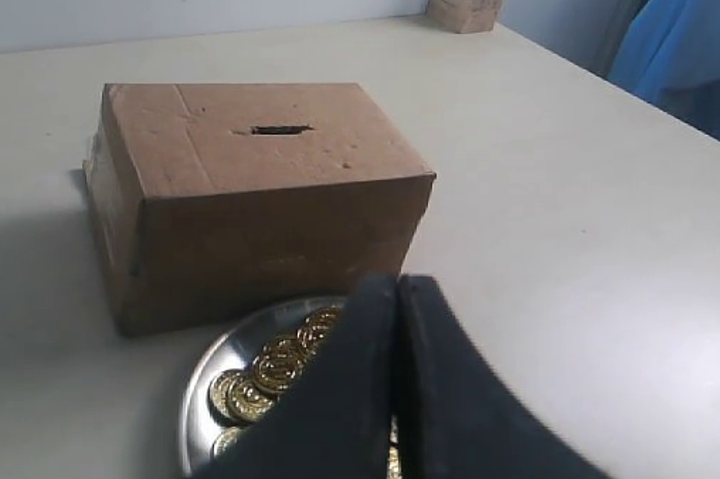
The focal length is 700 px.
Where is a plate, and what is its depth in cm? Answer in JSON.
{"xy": [203, 376], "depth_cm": 39.8}
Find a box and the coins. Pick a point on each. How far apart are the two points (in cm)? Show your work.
Box: at (258, 193), depth ≈ 40.7 cm
Coins: at (268, 370), depth ≈ 41.4 cm
Offset in the image plane ≈ 10.5 cm
Depth offset = 41.4 - 40.7 = 0.7 cm
Straight-line distance = √(offset in the image plane² + depth offset²) = √(10.5² + 0.7²) = 10.5 cm
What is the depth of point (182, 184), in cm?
39.1
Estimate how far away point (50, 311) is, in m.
0.425
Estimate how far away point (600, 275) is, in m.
0.596
